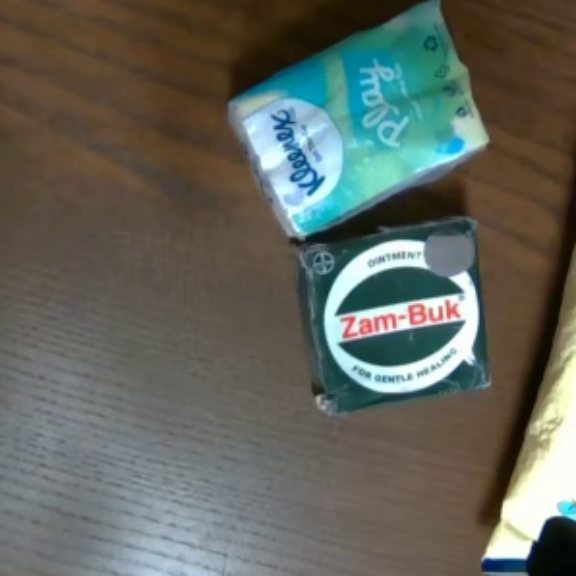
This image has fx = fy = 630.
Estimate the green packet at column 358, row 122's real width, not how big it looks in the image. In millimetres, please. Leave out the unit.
51

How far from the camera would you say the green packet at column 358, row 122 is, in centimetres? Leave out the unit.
20.3

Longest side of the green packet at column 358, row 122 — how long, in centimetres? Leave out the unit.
7.6

